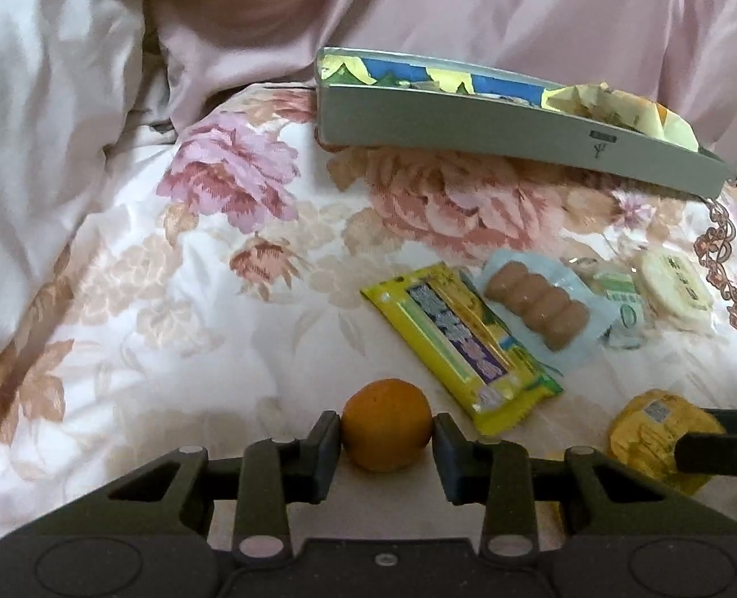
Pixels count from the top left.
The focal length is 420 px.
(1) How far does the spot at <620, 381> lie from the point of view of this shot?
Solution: Around 209 millimetres.
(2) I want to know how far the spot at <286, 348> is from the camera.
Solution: Around 205 millimetres.
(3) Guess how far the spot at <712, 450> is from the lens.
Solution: Around 117 millimetres.
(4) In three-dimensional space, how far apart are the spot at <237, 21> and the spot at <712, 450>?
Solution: Around 483 millimetres.
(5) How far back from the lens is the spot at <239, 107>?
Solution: Around 298 millimetres.
